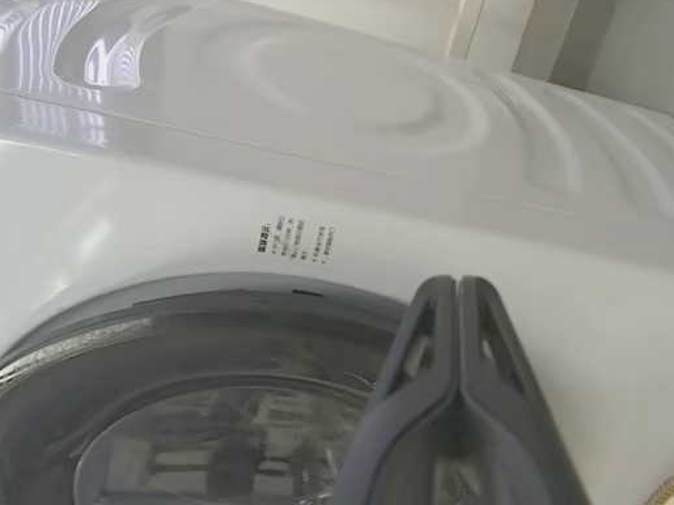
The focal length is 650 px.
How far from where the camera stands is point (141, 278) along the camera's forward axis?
1.375ft

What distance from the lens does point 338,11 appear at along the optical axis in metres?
1.091

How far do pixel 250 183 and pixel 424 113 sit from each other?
19.7 centimetres

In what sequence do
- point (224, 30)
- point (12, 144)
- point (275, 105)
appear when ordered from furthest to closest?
point (224, 30), point (275, 105), point (12, 144)

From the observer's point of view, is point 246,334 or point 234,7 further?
point 234,7

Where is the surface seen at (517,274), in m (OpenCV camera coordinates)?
(0.116, 0.014, 0.400)

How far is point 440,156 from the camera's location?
45.2cm

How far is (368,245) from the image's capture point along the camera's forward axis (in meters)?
0.394

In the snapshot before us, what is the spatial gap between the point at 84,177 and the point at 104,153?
18mm

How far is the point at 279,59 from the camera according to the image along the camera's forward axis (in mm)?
541

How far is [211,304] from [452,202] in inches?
6.20

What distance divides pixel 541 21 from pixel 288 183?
822 millimetres

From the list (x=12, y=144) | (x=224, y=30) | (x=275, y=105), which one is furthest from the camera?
(x=224, y=30)

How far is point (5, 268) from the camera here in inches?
16.30

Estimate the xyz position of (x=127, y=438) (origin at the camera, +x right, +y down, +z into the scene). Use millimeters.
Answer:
(-140, 127, 484)

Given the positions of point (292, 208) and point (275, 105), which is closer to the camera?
point (292, 208)

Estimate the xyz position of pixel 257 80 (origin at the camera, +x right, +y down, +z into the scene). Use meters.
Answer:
(-0.059, -0.131, 0.493)

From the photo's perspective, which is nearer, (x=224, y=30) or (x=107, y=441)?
(x=107, y=441)

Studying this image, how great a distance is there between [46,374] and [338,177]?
205 mm

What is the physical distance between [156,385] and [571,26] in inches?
31.30

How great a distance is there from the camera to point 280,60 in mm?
535

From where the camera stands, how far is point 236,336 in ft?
1.318

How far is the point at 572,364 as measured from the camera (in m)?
0.442
